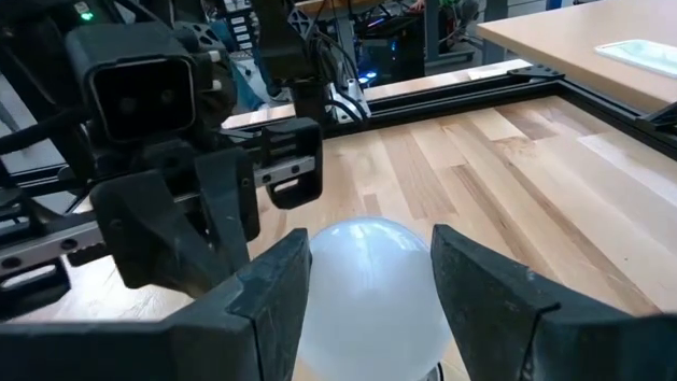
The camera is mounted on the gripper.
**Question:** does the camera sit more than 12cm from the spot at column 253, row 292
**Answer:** no

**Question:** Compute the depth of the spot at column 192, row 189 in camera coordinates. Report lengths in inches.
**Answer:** Looks like 6.7in.

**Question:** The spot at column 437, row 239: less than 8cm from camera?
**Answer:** no

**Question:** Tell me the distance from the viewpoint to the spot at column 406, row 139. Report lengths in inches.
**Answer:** Depth: 18.9in.

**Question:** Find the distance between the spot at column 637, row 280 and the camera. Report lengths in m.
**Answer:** Roughly 0.245m.

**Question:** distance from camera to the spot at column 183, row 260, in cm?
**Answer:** It's about 14.0cm away.

